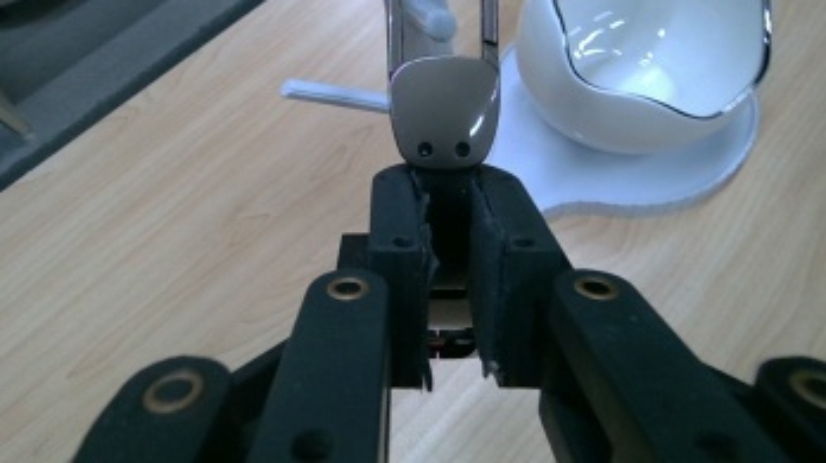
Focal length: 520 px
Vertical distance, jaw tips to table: 196 mm
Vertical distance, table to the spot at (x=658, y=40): 35 mm
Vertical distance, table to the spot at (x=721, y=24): 60 mm
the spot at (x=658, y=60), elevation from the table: 26 mm
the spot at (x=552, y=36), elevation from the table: 99 mm
